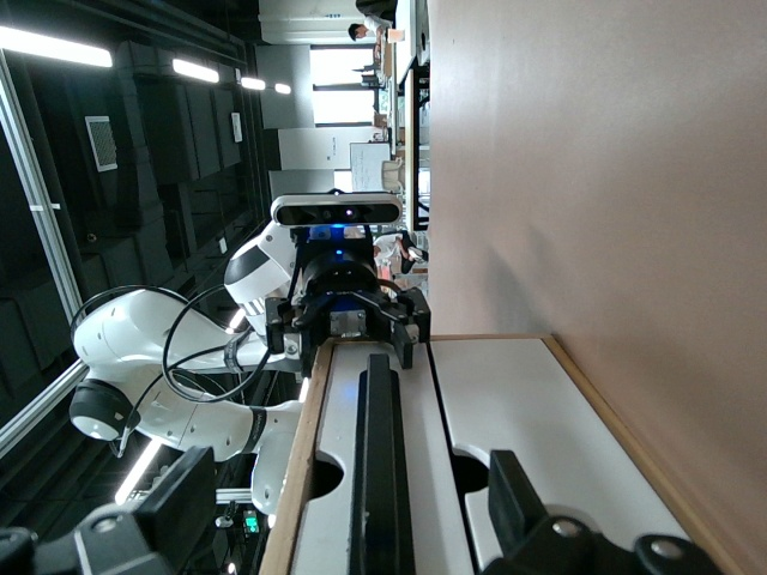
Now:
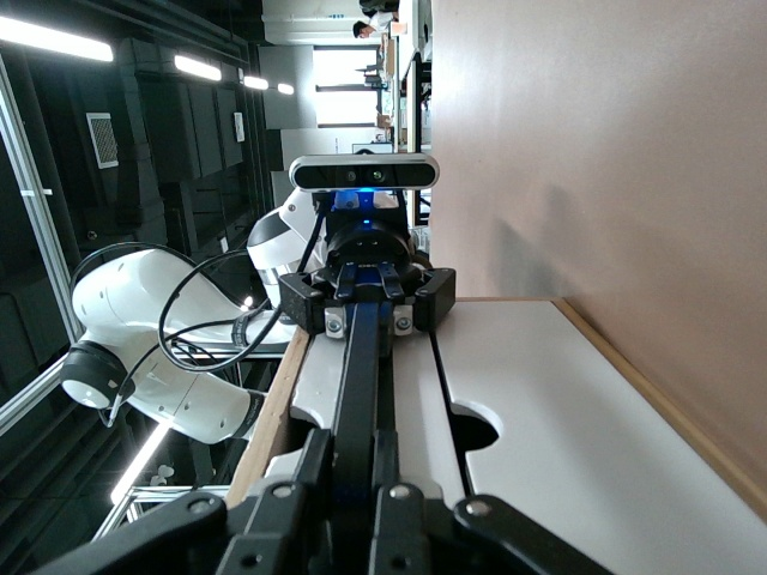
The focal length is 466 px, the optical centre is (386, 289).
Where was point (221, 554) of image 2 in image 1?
on the gripper
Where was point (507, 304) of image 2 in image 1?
[501, 343]
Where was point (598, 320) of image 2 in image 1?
[582, 360]
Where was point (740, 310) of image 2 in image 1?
[691, 377]
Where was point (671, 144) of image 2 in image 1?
[640, 223]
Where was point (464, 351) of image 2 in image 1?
[463, 394]
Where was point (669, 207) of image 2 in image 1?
[638, 277]
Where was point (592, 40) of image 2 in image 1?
[576, 110]
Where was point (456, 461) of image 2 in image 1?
[458, 506]
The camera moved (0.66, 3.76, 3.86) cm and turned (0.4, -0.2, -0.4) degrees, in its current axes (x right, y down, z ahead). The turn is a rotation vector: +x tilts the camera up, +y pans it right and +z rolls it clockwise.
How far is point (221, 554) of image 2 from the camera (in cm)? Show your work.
In image 1: it moves with the camera, so can't triangulate
Estimated depth ≈ 10.6 cm
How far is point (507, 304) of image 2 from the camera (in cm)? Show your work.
In image 1: (501, 343)
Lens distortion: small
Without the rotation = (501, 343) rotated by (-0.4, 0.2, 0.4) degrees = (502, 347)
Disparity in y = 347 - 304 = 43 px
Pixels from centre = 347 - 289 = 58 px
Depth = (focal length * move down - pixels from centre * move ahead) / disparity = (466 * 3.76 - 58 * 3.86) / 43 = (1752.16 - 223.88) / 43 = 1528.28 / 43 = 35.5 cm
